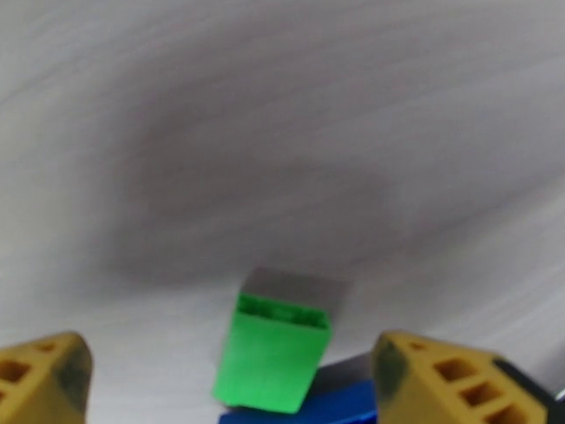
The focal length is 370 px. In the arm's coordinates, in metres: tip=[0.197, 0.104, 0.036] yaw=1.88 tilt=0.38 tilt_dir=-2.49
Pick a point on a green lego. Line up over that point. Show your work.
Green lego: at (278, 341)
Spot straight below the gripper: (247, 337)
Error right in the image ≈ 0.009 m
Error up in the image ≈ -0.001 m
Image right, in the arm's axes = (cos(yaw), sin(yaw)) = (cos(1.88), sin(1.88)) = (-0.304, 0.953)
Image up, in the arm's axes = (-sin(yaw), cos(yaw)) = (-0.953, -0.304)
Move = error right * image right + error up * image up = 0.009 * (-0.304, 0.953) + (-0.001) * (-0.953, -0.304) = (-0.002, 0.009) m
New position = tip + move = (0.197, 0.104) + (-0.002, 0.009) = (0.195, 0.113) m
Length of the move = sqrt((-0.002)^2 + 0.009^2) = 0.009 m
Lined up to begin with (within 0.02 m)? 0.009 < 0.02, so yes
